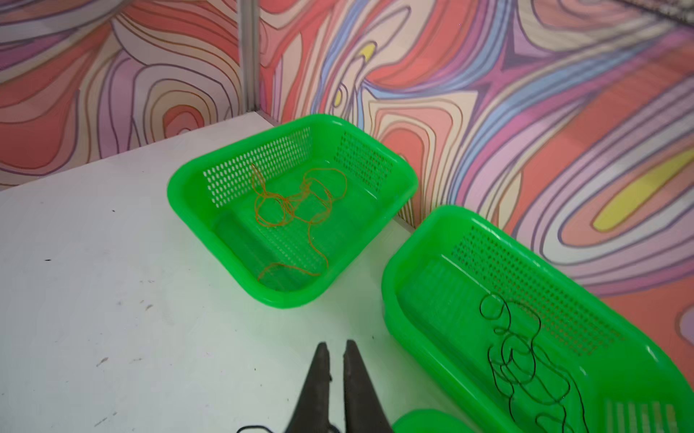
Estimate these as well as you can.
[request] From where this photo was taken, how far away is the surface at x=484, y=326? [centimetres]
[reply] It's 40 cm away.
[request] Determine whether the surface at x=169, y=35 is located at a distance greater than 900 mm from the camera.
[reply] Nope
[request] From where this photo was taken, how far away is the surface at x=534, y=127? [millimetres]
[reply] Roughly 346 mm.
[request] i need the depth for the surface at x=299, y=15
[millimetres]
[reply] Roughly 498 mm.
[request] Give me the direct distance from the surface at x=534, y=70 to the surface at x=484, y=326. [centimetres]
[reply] Estimated: 36 cm.
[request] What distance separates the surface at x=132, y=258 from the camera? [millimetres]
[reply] Approximately 354 mm.
